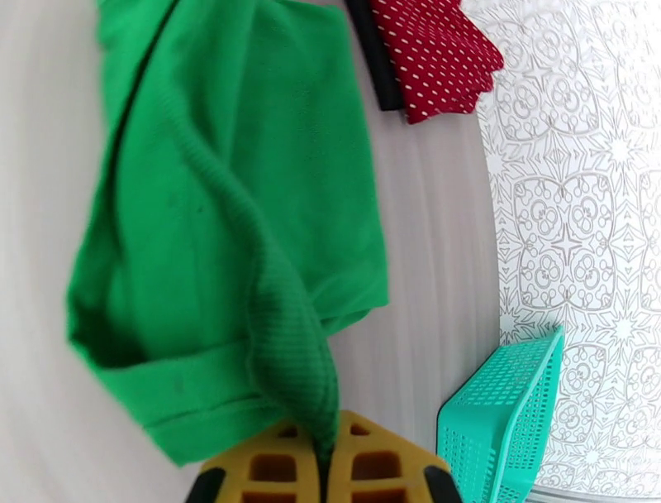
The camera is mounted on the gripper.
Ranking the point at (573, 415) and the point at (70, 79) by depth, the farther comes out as the point at (573, 415).
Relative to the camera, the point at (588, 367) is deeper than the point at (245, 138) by 0.19 m.
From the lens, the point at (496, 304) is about 0.46 m away.
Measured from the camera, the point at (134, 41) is 0.14 m away.
